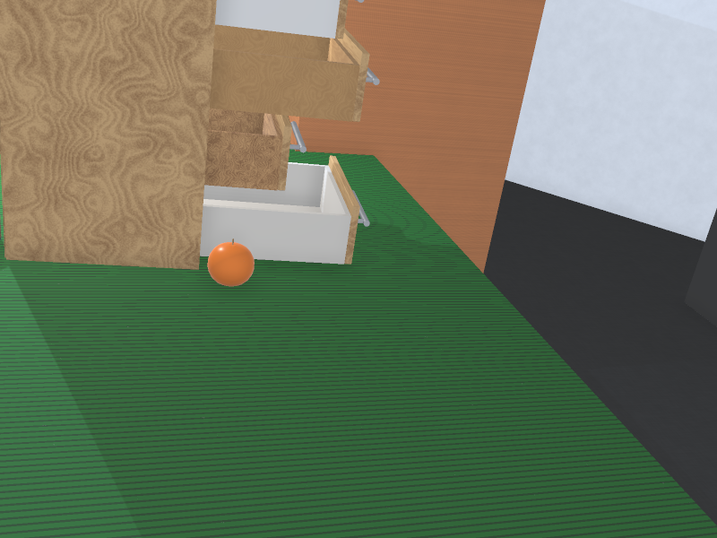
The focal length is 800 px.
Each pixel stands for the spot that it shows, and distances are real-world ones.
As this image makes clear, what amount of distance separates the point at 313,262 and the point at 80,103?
44.4 centimetres

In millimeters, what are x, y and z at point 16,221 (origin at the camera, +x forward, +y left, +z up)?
(1217, 517, 73)

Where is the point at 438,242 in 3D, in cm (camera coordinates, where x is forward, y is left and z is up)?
(156.1, -15.6, 5.1)

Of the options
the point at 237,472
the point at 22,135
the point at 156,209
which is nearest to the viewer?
the point at 237,472

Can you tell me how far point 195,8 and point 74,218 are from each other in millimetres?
368

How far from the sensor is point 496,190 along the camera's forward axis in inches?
85.95

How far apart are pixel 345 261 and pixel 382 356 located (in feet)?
0.897

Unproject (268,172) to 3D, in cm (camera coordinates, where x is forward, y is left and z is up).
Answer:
(127.8, 14.3, 15.3)

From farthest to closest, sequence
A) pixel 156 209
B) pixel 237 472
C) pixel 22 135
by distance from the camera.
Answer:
pixel 156 209 > pixel 22 135 > pixel 237 472

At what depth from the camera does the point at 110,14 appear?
1.115 meters

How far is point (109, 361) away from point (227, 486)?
0.277 meters

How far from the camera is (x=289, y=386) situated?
1034mm

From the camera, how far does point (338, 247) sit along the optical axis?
4.451 ft

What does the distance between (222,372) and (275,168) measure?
14.91 inches

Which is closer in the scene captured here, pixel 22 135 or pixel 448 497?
pixel 448 497

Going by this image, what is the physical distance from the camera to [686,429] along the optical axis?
237.2cm

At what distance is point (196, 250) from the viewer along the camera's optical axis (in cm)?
129.0

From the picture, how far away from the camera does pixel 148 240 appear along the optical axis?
126.8 centimetres

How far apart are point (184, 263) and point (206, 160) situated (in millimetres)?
172

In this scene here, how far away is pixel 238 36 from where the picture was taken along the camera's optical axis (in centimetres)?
142.8

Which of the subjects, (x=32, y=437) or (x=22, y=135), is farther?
(x=22, y=135)

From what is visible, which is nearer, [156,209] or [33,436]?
[33,436]

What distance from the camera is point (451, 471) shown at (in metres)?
0.925
